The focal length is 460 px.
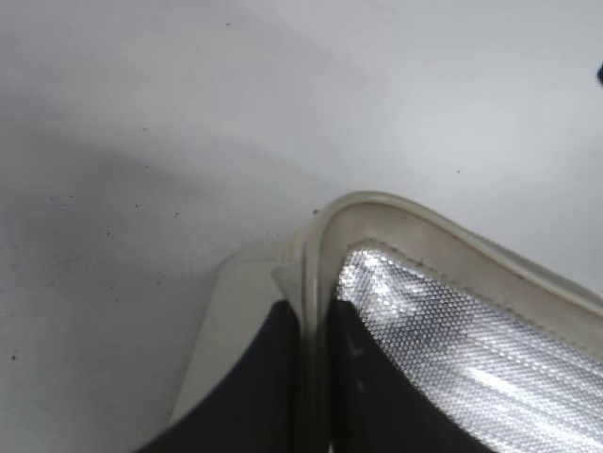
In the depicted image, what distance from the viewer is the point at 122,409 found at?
0.734ft

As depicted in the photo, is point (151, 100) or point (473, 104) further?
point (473, 104)

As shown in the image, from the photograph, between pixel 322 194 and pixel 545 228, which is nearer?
pixel 322 194

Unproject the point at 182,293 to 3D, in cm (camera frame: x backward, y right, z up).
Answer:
(-23.7, -6.1, -4.2)

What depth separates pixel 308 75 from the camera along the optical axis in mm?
269

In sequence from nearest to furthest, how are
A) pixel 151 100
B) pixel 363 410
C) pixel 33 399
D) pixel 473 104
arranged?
pixel 363 410 < pixel 33 399 < pixel 151 100 < pixel 473 104

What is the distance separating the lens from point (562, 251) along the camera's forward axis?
0.30 metres

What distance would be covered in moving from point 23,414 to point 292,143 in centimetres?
18.5

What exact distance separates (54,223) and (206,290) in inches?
3.15

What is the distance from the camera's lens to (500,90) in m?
0.30

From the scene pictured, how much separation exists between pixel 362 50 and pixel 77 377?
232mm

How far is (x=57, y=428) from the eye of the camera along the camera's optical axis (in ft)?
0.71

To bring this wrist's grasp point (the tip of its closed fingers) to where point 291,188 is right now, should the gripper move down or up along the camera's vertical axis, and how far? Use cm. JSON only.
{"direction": "up", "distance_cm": 4.8}

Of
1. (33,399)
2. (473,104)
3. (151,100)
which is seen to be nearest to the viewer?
(33,399)

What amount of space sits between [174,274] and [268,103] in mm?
106

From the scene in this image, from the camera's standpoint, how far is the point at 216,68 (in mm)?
255

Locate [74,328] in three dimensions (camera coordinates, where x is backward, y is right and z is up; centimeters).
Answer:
(-22.3, -10.8, -5.6)

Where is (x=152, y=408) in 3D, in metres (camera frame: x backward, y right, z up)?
(-0.227, -0.073, -0.096)

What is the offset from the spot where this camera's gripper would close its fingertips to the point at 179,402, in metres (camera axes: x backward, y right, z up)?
(-0.109, -0.062, -0.058)

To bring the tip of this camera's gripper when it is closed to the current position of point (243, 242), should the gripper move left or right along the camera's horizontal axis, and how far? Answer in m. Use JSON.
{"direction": "left", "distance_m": 0.034}

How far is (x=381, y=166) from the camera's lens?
27.4 cm

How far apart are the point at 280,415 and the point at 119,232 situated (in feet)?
0.59

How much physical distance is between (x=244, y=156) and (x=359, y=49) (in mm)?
97

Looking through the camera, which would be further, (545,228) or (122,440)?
(545,228)

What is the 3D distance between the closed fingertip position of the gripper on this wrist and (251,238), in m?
0.14

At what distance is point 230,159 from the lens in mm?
251

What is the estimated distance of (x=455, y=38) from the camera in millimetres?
297
